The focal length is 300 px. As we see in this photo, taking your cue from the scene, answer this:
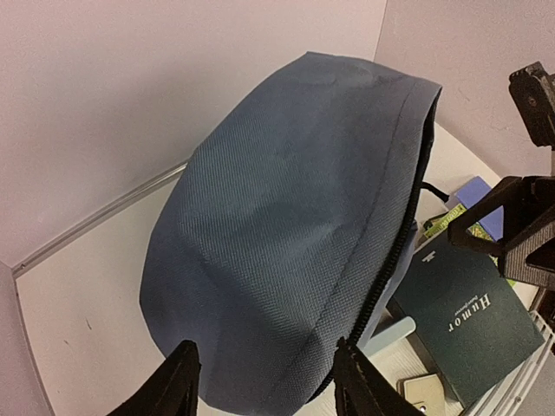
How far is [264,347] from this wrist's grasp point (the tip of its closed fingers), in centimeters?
1.9

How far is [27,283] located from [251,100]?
2.117 ft

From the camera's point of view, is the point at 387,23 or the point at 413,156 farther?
the point at 387,23

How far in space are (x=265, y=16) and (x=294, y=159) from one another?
1.651 feet

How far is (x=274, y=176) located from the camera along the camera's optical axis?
0.138m

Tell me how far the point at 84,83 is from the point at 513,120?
35.79 inches

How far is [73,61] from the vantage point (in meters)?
0.353

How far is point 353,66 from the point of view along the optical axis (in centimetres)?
19.2

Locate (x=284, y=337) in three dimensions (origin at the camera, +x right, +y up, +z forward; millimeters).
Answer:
(5, -52, 106)

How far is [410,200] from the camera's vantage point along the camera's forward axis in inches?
4.76

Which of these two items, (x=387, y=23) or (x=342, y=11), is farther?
(x=387, y=23)

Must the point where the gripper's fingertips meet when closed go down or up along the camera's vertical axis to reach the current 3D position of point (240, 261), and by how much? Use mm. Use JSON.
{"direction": "up", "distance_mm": 28}

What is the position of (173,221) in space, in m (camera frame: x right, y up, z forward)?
(-0.045, -0.009, 0.132)

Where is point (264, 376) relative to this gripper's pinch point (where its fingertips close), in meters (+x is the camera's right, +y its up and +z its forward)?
(-0.003, -0.022, 0.017)

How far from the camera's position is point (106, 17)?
1.112 ft

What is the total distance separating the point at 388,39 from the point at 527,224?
2.478 feet

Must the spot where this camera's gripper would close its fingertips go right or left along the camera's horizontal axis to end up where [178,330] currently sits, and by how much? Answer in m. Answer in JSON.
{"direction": "left", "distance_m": 0.046}

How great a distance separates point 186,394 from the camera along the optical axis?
0.209 ft

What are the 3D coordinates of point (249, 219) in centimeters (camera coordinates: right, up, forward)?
(-0.9, -0.7, 12.8)

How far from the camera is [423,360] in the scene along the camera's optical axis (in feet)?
1.278

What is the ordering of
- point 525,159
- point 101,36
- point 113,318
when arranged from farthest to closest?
point 525,159 → point 113,318 → point 101,36

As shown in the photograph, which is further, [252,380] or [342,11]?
[342,11]

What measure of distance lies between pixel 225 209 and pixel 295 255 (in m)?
0.037

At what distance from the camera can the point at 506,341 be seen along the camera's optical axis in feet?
1.058

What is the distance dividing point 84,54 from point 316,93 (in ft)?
1.324

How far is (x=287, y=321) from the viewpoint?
10.6 centimetres

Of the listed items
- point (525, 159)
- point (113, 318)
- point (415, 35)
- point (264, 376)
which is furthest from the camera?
point (415, 35)
